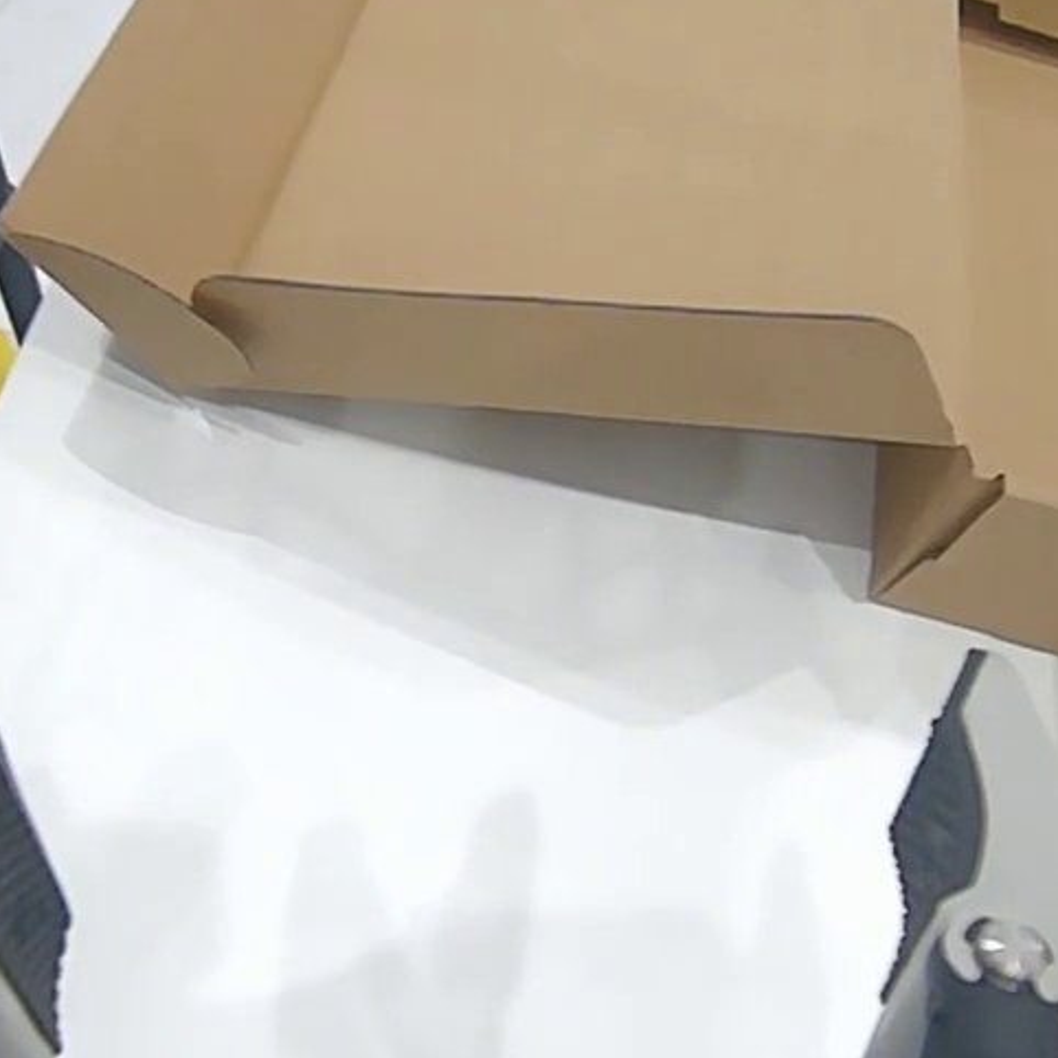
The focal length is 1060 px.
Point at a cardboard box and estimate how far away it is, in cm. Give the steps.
Pixel: (545, 62)
Edge pixels: (139, 2), (958, 59)
Apparent size = sqrt((958 - 139)**2 + (59 - 2)**2) = 821 px
Actual size ~ 24.5 cm
Depth = focal length * actual size / apparent size = 1060 * 24.5 / 821 = 31.6 cm
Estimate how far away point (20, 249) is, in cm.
26.4
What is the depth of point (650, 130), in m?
0.32
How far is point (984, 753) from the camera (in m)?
0.10
